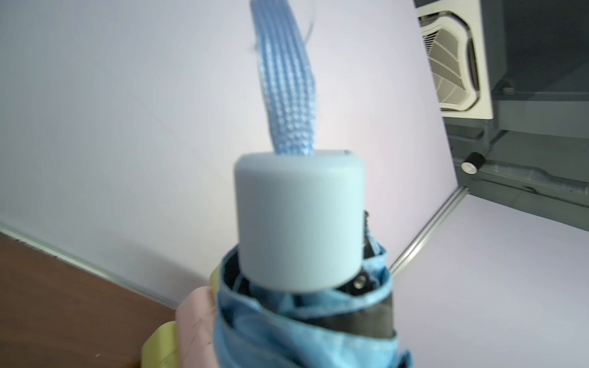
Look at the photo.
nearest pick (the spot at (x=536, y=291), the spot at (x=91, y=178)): the spot at (x=91, y=178)
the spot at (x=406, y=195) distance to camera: 85.0 centimeters
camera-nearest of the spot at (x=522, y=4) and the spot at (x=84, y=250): the spot at (x=84, y=250)
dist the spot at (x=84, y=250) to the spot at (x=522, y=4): 207.0 centimeters
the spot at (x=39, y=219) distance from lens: 45.6 centimeters
